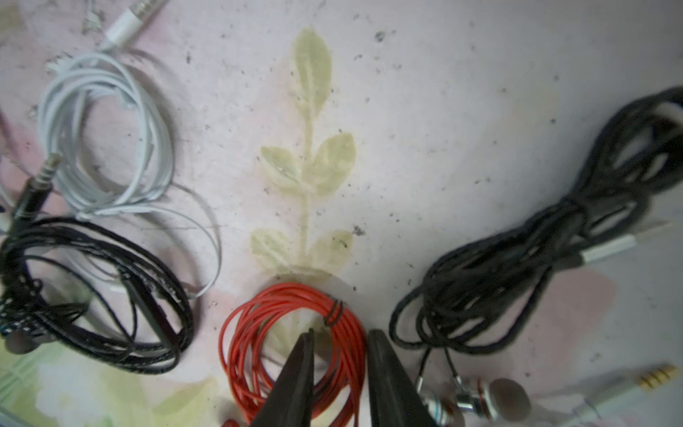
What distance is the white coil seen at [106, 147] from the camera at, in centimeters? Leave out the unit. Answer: 9.9
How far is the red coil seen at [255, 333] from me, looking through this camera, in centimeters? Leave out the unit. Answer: 10.3
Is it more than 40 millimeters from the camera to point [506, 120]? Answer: yes
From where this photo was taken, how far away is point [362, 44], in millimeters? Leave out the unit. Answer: 79
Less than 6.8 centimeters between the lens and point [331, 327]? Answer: no
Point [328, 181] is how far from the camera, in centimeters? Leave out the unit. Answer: 8.8
